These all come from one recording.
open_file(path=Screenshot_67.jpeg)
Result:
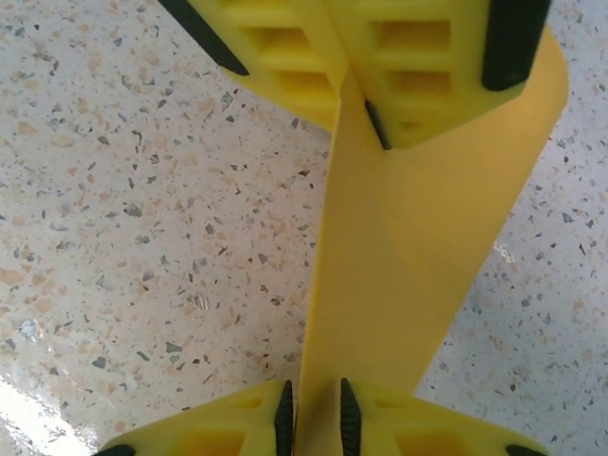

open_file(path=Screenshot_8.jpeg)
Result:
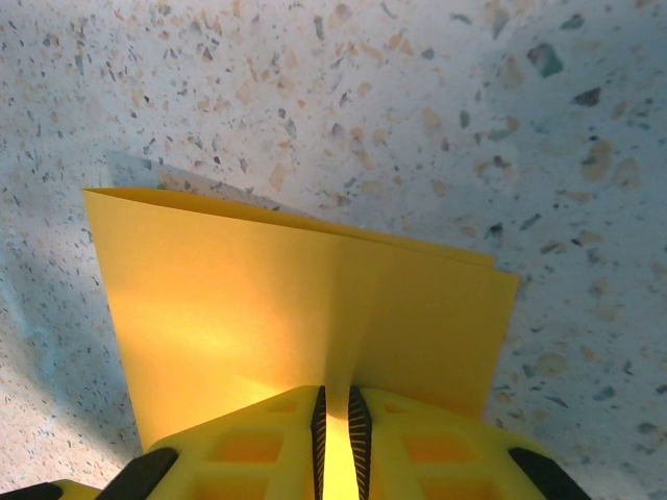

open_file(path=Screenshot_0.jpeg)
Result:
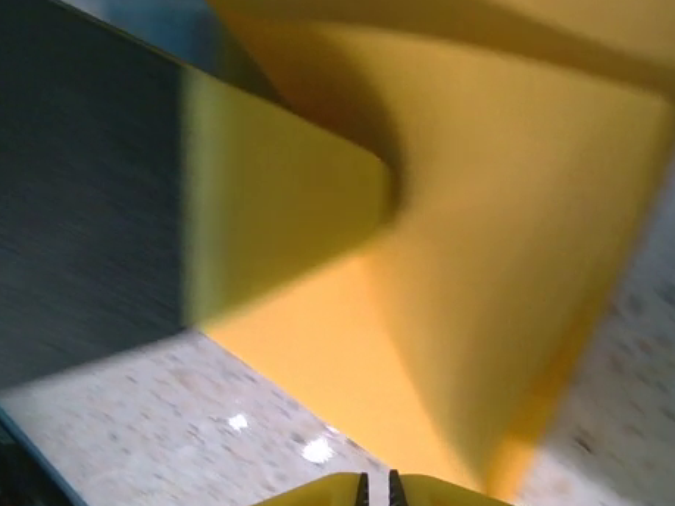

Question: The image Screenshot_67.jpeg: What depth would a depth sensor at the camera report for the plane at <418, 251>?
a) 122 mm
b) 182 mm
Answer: a) 122 mm

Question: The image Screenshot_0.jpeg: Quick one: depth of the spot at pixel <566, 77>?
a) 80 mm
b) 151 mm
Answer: a) 80 mm

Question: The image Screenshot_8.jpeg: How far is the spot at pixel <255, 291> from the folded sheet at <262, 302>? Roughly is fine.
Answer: 3 mm

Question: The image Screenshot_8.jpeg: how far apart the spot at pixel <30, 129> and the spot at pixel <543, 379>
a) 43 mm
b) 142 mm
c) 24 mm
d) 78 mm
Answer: b) 142 mm

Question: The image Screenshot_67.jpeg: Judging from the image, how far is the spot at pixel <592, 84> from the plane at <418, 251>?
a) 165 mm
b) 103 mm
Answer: b) 103 mm

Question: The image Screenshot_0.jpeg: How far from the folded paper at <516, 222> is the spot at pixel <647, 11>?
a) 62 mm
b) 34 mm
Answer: b) 34 mm

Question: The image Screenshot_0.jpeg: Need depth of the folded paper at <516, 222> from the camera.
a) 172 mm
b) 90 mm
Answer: b) 90 mm

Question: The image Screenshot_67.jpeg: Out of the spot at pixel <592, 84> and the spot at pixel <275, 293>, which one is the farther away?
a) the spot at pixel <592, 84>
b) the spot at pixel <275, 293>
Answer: a) the spot at pixel <592, 84>

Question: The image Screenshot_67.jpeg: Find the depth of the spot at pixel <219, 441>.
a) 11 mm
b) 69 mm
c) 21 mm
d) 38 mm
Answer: b) 69 mm

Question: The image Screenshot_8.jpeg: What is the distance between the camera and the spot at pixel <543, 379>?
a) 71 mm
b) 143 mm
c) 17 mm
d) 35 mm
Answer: a) 71 mm

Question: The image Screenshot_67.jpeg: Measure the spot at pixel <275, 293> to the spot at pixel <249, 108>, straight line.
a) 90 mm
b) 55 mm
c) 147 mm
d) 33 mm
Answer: b) 55 mm

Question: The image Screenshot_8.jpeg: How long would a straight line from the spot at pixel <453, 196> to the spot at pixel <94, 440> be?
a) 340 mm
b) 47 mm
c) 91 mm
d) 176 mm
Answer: d) 176 mm

